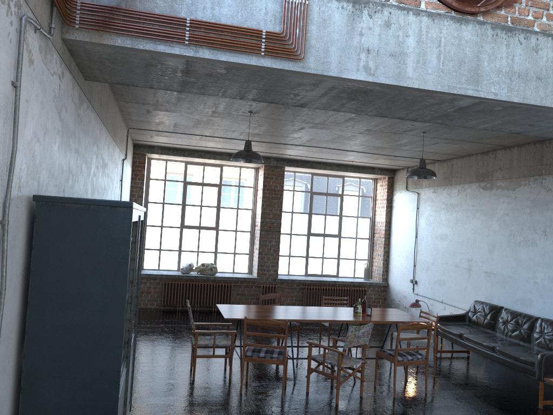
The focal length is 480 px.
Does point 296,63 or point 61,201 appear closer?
point 61,201

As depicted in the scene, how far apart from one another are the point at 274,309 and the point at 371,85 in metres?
4.38

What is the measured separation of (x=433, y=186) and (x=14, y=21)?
9989mm

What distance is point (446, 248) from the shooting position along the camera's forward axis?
1037 cm

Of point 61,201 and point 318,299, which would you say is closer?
point 61,201

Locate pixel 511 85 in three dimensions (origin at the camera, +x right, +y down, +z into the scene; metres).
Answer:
(2.07, -1.07, 4.21)

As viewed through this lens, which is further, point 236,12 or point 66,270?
point 236,12

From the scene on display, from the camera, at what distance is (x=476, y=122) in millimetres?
5091

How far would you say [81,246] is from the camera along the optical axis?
287cm

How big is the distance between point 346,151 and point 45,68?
8048 mm

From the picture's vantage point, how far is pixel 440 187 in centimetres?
1076

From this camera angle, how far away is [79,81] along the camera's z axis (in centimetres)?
414

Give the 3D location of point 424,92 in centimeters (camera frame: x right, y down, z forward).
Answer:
(127, -99, 411)

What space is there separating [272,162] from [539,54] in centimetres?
828

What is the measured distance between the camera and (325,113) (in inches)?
279

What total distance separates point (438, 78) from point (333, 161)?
820 cm

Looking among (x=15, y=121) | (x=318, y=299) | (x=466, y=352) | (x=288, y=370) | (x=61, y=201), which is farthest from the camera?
(x=318, y=299)

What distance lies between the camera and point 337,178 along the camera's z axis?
1352 cm

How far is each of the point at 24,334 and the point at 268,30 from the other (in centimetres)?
274

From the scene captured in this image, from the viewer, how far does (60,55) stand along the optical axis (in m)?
3.40

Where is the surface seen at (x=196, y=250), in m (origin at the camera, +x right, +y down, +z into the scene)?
(-2.09, 1.13, 12.57)

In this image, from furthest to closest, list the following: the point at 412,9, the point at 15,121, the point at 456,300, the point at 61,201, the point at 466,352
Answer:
1. the point at 456,300
2. the point at 466,352
3. the point at 412,9
4. the point at 61,201
5. the point at 15,121

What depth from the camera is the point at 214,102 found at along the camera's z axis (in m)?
6.89
